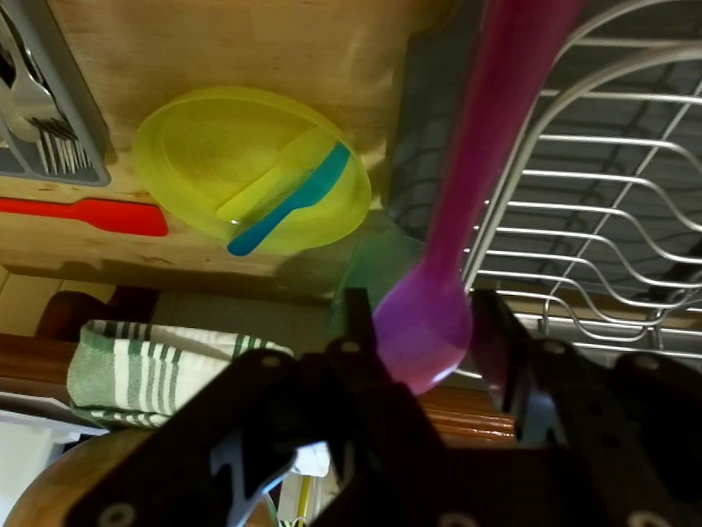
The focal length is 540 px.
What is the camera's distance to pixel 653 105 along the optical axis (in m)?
0.275

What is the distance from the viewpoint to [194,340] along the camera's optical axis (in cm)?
46.9

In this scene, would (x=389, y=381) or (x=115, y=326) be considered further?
(x=115, y=326)

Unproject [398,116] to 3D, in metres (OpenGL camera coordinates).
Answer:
(0.031, 0.098, -0.360)

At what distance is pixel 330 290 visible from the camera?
59.6 centimetres

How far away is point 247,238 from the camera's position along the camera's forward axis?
46.9 cm

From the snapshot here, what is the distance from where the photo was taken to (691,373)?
120 mm

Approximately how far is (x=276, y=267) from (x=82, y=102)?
26.5cm

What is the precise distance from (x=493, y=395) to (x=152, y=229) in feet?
1.453

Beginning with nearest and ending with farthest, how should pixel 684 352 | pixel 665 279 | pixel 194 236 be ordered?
pixel 665 279
pixel 684 352
pixel 194 236

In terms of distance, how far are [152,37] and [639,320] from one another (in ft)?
1.372

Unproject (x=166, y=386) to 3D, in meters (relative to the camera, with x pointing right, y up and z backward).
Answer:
(-0.163, -0.108, -0.464)

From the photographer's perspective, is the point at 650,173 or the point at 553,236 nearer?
the point at 650,173

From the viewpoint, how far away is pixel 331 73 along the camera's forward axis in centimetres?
33.5

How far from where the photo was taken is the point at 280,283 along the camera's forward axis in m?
0.596

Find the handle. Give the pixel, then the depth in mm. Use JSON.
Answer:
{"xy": [491, 139], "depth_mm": 129}

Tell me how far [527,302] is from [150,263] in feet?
1.300

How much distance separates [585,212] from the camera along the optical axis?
35.4cm
